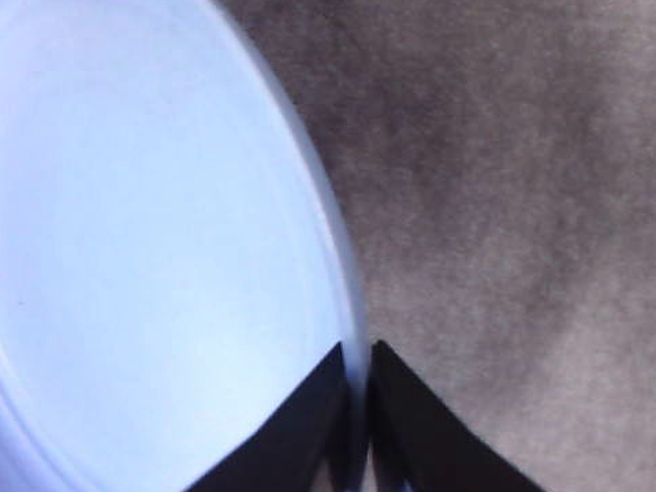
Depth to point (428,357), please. I'd estimate 19.7 cm.
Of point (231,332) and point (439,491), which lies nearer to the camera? It looks like point (439,491) is nearer.
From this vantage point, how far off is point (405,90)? Around 19.6 cm.
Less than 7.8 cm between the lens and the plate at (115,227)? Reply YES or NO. NO.
